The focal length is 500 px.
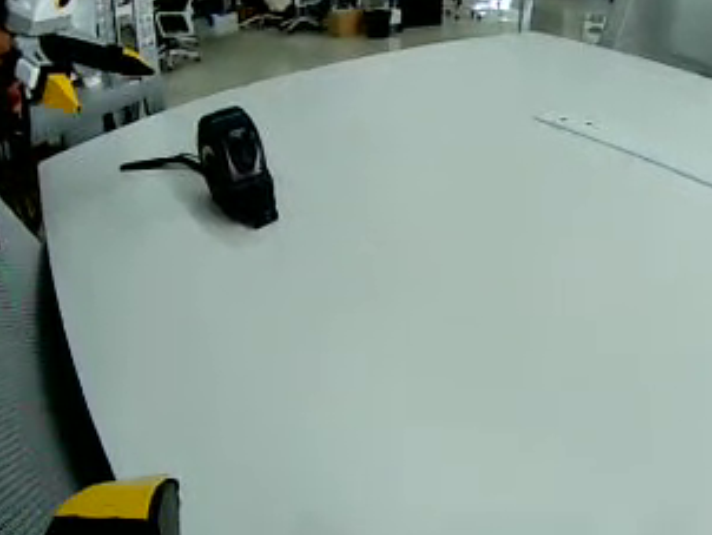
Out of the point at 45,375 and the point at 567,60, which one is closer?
the point at 45,375

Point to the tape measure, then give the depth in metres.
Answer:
[234, 168], 0.408 metres

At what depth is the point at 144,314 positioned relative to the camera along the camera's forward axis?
0.343 metres

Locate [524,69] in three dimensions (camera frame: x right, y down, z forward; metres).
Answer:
(0.299, -0.368, 0.833)

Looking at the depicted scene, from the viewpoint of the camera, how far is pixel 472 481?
22.1 cm

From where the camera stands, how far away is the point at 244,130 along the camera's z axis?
16.14 inches

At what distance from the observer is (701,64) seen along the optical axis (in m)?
0.896

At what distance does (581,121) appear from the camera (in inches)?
23.47

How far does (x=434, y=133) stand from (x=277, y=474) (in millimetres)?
449

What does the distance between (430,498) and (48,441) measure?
0.751 ft

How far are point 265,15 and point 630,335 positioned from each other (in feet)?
18.238

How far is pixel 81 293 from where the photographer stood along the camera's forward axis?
36.9cm

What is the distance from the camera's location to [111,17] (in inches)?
56.70

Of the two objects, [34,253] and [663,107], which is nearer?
[34,253]

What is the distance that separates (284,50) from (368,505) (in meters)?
4.577

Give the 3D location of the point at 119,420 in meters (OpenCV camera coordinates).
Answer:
(-0.145, 0.089, 0.266)

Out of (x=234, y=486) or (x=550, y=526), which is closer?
(x=550, y=526)

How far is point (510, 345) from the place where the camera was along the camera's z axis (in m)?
0.293
